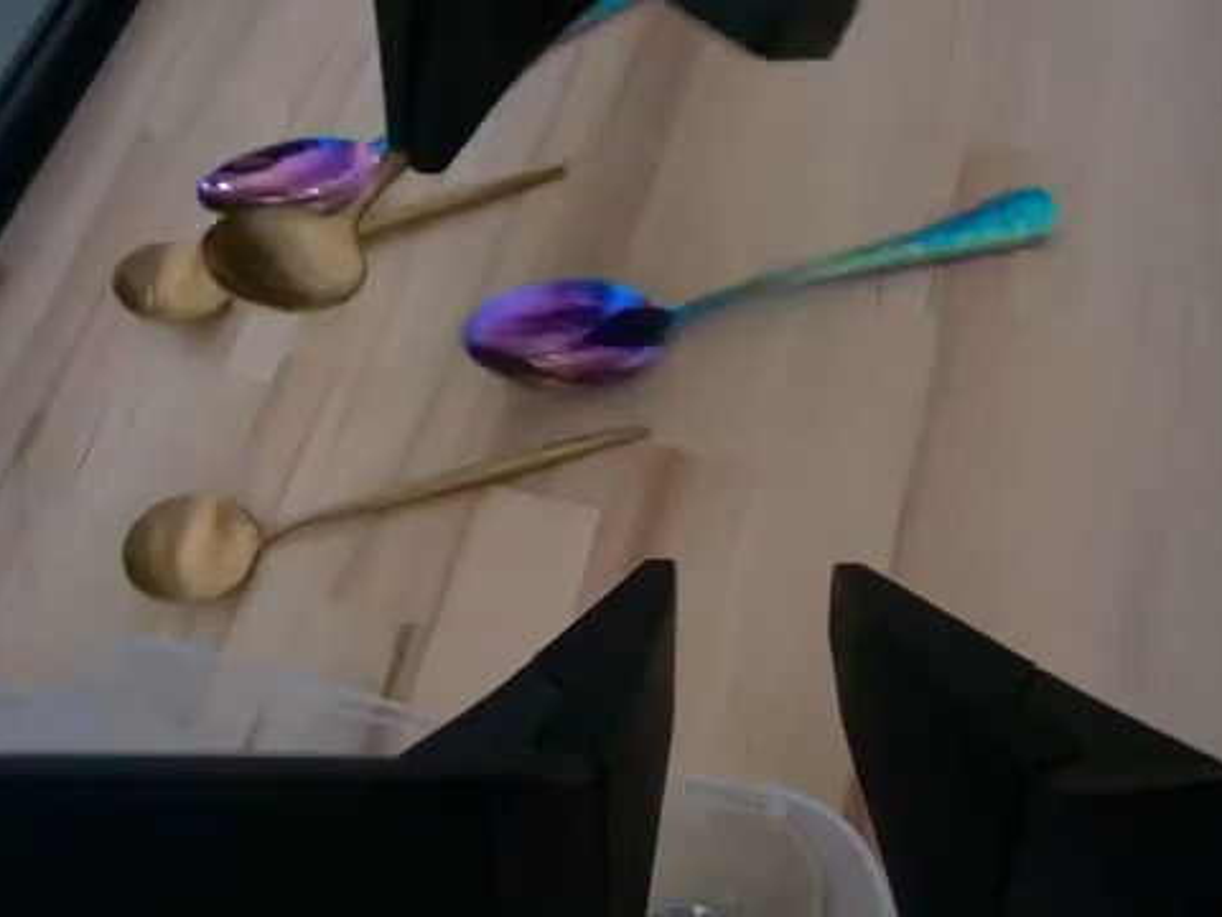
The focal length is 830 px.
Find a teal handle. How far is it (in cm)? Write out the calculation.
Position in the image: (1009, 220)
Edge pixels: (696, 299), (1054, 209)
Size in pixels = √((1054 − 696)² + (299 − 209)²) = 369 px
True size ≈ 12.8 cm
Depth = focal length × true size / size in pixels = 830 × 12.8 / 369 = 28.8 cm
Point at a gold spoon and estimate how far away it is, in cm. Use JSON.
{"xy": [194, 543], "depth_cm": 27.3}
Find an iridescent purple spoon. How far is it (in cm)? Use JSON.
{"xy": [563, 332], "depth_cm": 26.9}
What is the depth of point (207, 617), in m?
0.278
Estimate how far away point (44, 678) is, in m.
0.278
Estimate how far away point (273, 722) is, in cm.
26.3
